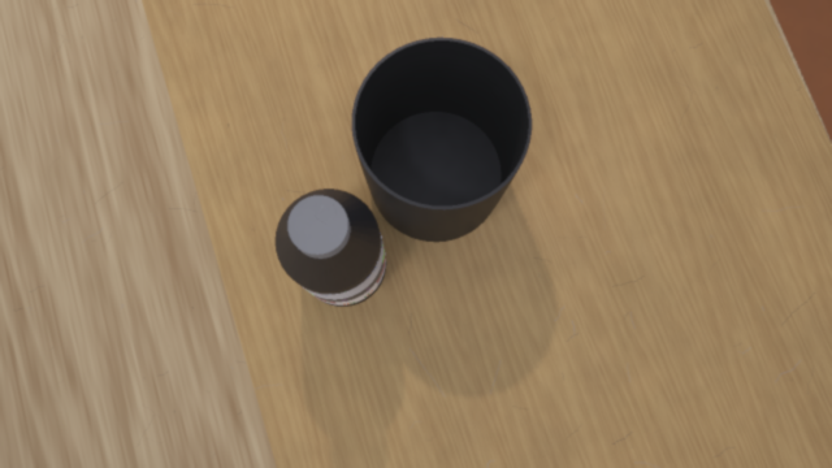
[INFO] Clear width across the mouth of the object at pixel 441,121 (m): 0.095 meters
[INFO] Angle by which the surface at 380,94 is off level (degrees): 89°
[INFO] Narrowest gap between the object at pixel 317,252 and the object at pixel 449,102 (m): 0.010 meters
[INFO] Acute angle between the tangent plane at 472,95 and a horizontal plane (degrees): 88°
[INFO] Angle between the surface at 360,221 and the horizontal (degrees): 59°
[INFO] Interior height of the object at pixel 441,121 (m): 0.105 meters
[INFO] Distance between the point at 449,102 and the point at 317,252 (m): 0.176 meters
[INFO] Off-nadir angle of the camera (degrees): 11°
